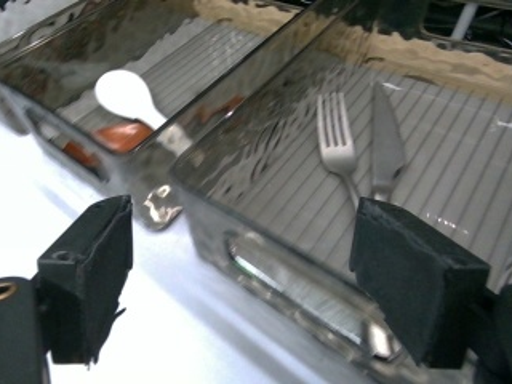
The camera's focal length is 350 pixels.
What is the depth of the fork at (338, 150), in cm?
24.4
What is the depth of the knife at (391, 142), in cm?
25.3
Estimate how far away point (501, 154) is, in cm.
23.8
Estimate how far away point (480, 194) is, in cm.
22.1
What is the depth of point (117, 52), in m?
0.330
